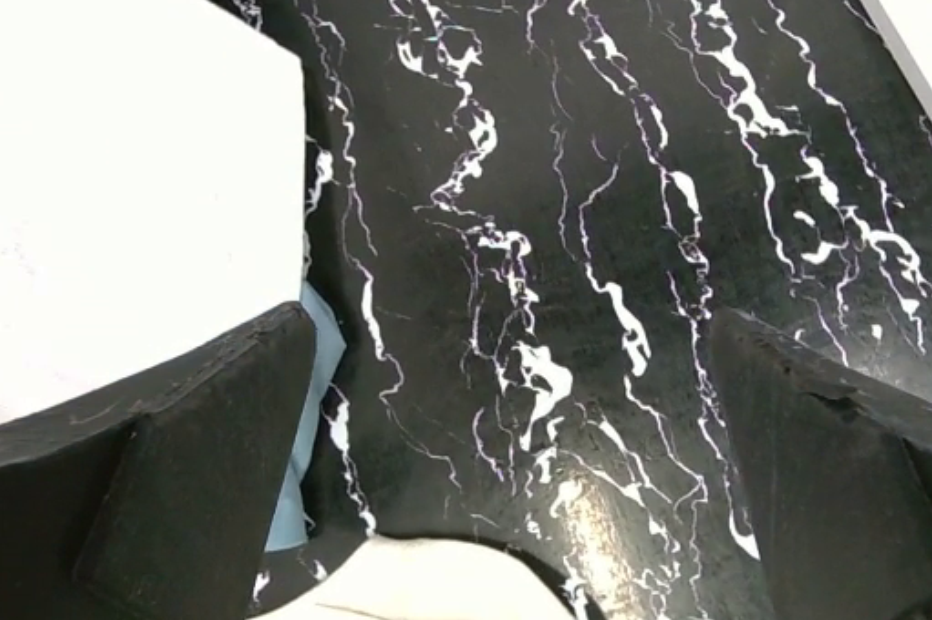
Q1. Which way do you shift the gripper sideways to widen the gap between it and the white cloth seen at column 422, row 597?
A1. right

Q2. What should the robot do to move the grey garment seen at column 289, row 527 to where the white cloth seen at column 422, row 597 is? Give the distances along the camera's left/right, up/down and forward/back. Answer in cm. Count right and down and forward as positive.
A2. 7.7, 2.7, -2.2

